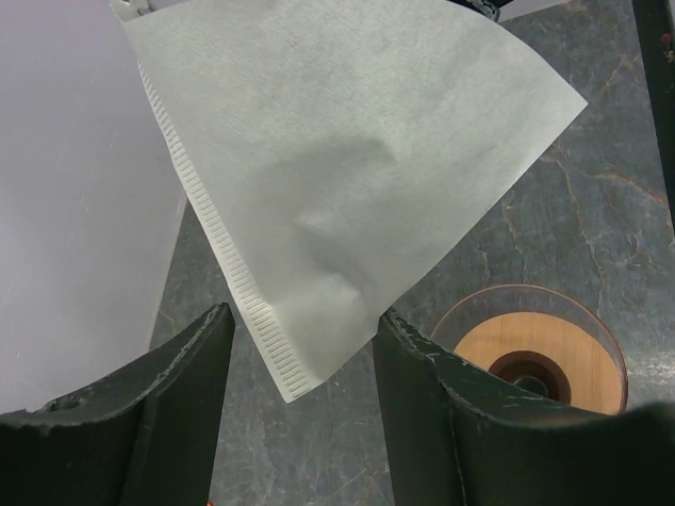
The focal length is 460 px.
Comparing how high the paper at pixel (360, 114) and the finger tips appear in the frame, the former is higher.
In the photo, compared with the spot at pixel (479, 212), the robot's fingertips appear lower.
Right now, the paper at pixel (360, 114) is 6.4 cm from the gripper tips.
